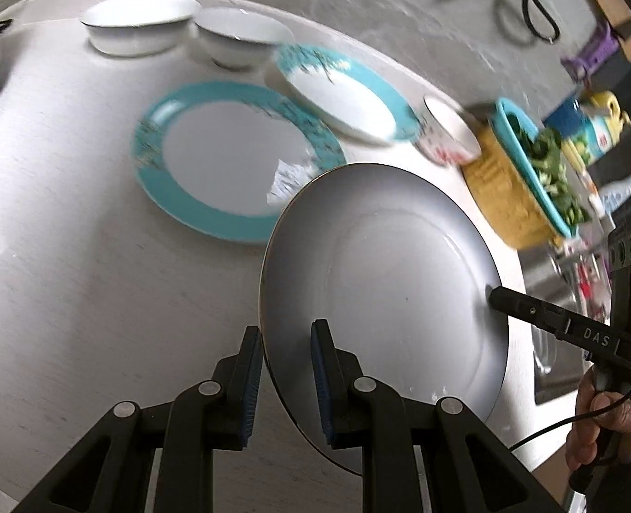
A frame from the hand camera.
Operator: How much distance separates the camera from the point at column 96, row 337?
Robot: Close to 5.7 inches.
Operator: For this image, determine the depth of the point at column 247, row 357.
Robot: 3.5 inches, roughly.
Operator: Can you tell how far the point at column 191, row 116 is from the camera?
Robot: Estimated at 9.5 inches.
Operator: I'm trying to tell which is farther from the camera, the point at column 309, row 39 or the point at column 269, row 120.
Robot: That would be the point at column 309, row 39.
